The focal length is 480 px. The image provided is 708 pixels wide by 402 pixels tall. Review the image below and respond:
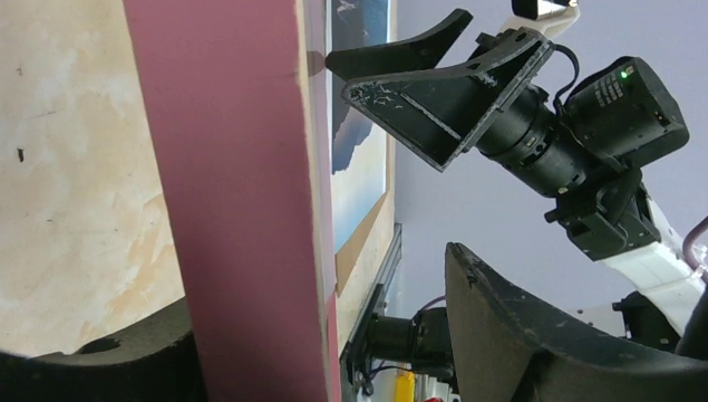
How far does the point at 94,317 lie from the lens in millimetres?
194

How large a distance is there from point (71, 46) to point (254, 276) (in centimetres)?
14.7

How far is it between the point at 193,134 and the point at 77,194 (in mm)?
141

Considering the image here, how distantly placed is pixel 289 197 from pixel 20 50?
137mm

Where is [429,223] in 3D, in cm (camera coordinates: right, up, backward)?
(15.2, -4.6, -96.5)

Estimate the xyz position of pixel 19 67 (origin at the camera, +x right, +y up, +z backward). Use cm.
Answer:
(-10.7, 4.3, -15.3)

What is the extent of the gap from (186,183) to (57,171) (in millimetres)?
131

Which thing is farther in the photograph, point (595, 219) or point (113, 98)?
point (595, 219)

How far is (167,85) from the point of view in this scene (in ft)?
0.207

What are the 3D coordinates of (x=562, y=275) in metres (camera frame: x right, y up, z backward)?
(0.404, -0.144, -0.927)

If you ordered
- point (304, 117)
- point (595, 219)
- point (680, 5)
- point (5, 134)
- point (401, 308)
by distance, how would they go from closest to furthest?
point (304, 117)
point (5, 134)
point (595, 219)
point (680, 5)
point (401, 308)

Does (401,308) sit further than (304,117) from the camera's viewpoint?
Yes

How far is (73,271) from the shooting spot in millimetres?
182

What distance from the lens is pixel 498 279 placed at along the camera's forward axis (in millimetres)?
110

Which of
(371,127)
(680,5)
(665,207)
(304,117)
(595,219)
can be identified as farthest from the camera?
(665,207)

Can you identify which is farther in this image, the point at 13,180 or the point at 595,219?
the point at 595,219

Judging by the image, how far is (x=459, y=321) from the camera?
0.400ft

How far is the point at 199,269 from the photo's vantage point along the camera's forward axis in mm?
73

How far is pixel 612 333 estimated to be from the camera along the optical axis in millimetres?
555

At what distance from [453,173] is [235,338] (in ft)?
2.852

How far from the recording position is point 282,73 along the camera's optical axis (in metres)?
0.062

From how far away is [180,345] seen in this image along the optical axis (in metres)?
0.074

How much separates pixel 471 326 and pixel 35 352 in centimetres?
15.2
